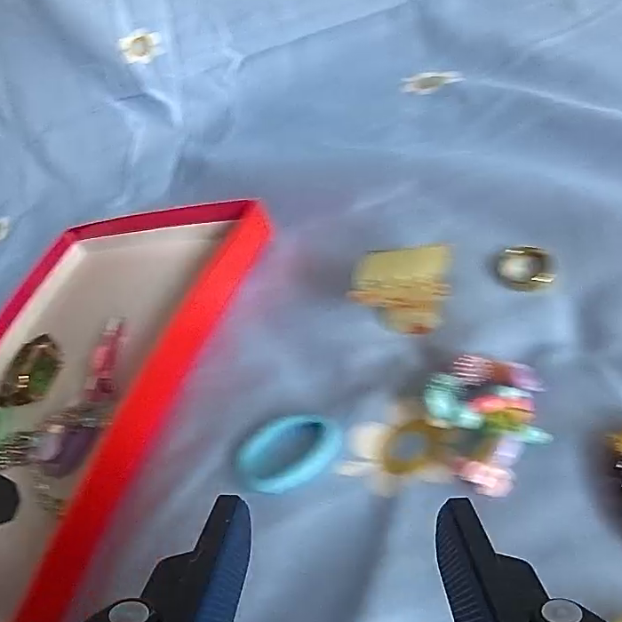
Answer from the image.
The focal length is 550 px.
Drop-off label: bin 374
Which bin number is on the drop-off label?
The drop-off label says bin 374.
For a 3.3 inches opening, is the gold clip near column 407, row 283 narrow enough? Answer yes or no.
yes
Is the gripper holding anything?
No, there is nothing between its fingers.
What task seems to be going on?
Sorting jewellery and trinkets
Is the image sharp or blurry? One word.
Blurry
